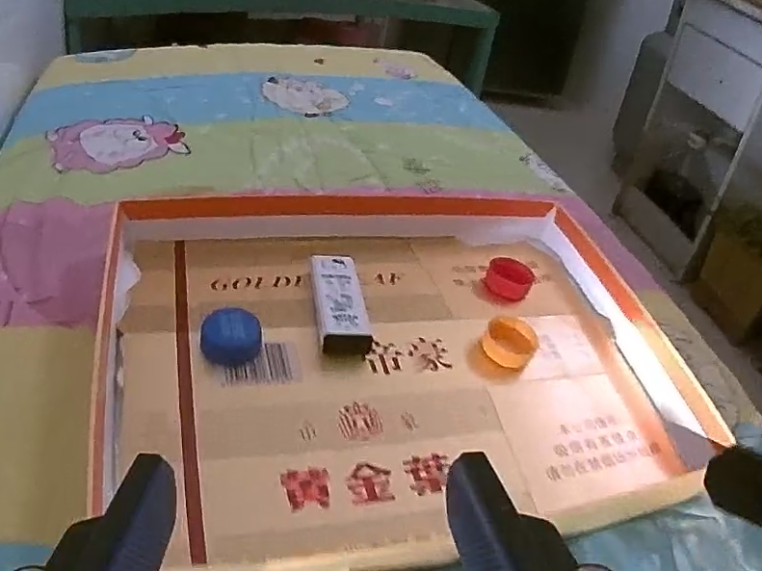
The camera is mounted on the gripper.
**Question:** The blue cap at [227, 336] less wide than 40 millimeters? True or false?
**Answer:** true

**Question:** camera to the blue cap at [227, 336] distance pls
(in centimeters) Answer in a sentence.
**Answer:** Measured from the camera, the blue cap at [227, 336] is 27.5 centimeters away.

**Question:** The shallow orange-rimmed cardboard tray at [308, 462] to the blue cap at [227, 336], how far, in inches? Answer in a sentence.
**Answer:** The straight-line distance between the shallow orange-rimmed cardboard tray at [308, 462] and the blue cap at [227, 336] is 2.8 inches.

